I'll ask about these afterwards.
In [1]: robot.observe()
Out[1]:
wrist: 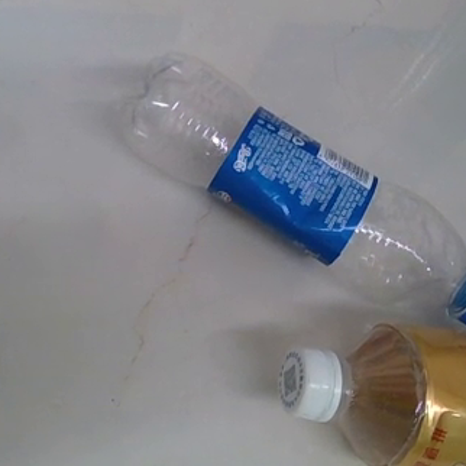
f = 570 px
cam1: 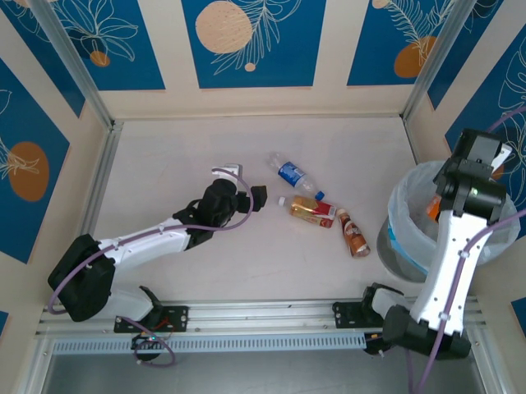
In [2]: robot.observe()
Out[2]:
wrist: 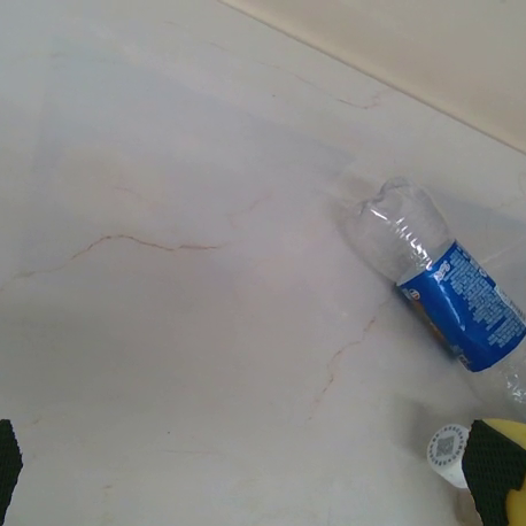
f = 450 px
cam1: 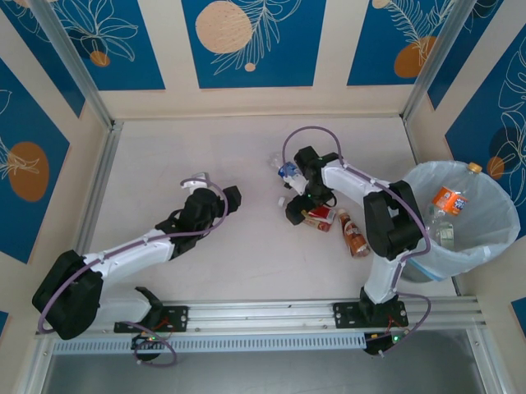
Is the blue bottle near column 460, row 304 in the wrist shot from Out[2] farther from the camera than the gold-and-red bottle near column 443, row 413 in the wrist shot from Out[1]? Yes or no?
Yes.
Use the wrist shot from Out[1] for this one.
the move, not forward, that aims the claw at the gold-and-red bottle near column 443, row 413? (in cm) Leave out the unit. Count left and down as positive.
[-9.9, 10.2]
